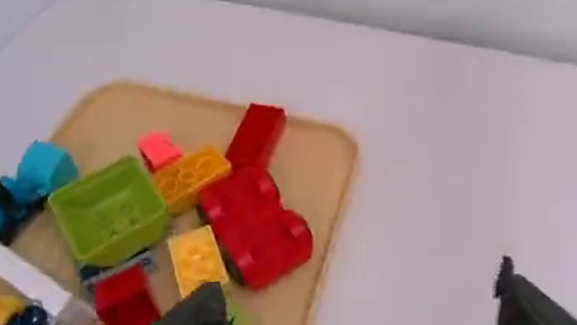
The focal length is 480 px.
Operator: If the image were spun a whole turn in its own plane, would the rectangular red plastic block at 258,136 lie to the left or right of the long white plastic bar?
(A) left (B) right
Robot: B
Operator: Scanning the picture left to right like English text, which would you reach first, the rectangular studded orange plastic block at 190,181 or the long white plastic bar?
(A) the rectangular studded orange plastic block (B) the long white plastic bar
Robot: B
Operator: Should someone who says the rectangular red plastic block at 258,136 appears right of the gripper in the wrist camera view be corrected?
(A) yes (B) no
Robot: A
